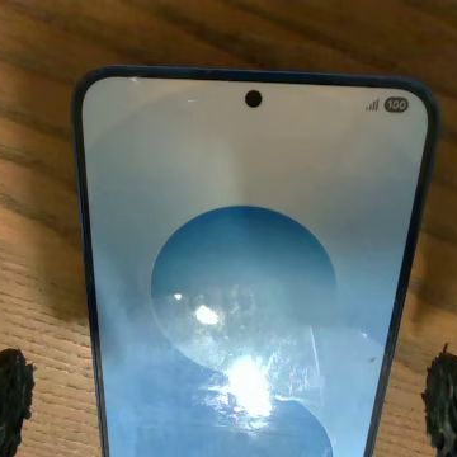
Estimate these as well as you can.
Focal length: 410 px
Q: Work out how the tool tip must move in its own frame to touch the phone at <255, 170>. Give it in centimeters.
A: Right 0.6cm, up 4.4cm, forward 1.5cm.
